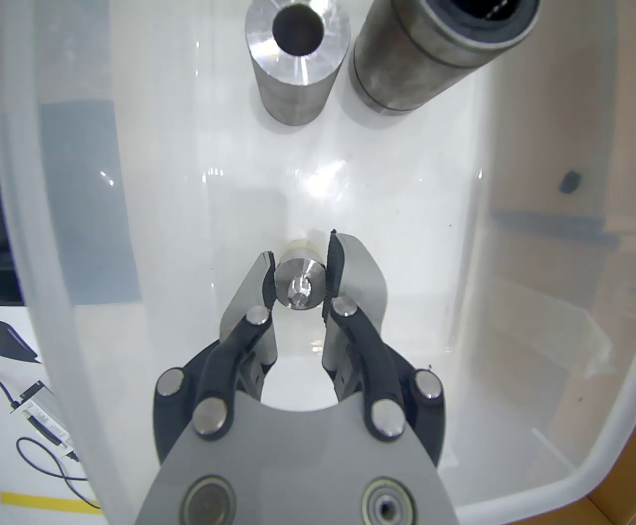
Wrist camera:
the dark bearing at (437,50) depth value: 7.3 centimetres
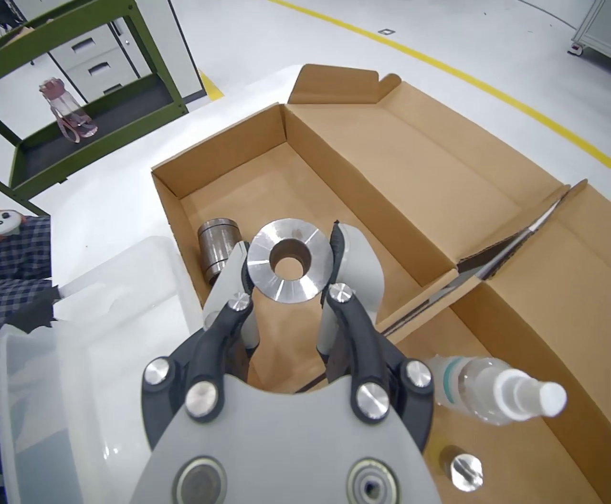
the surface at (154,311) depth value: 28.7 centimetres
